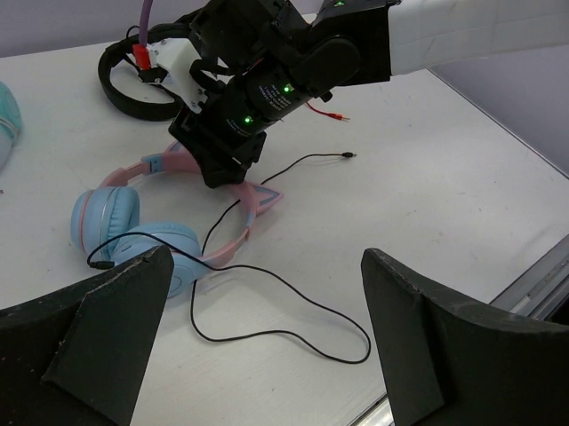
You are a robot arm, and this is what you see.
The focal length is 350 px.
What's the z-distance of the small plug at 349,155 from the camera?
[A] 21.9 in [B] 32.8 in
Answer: A
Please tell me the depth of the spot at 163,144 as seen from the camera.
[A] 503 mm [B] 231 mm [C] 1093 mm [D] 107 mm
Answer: A
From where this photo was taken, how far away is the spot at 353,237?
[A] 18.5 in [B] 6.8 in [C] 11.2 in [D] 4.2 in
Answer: A
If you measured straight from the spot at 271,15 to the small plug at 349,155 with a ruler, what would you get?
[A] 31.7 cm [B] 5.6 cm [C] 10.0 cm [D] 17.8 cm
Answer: A
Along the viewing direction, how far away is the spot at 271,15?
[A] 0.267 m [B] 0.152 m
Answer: A
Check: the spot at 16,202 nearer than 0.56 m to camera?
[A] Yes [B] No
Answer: A
